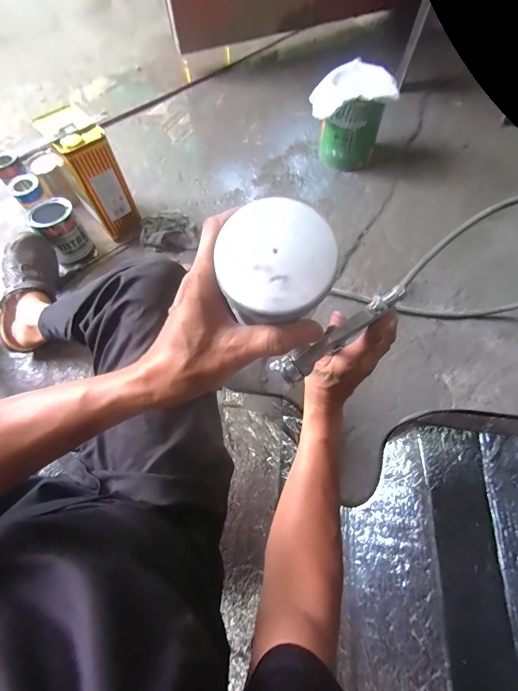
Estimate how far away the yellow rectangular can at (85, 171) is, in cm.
79.0
